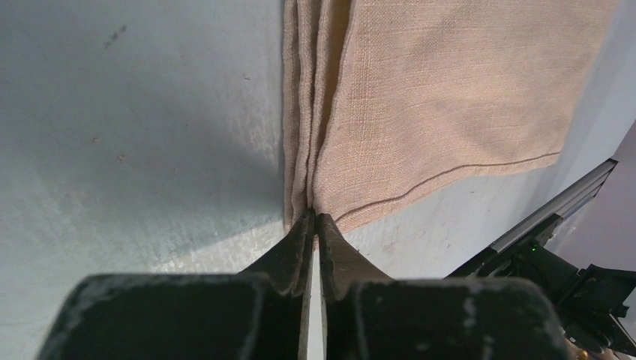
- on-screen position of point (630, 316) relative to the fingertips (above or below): below
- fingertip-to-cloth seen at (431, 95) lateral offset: 6 cm to the right
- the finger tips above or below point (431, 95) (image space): below
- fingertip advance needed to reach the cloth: 5 cm
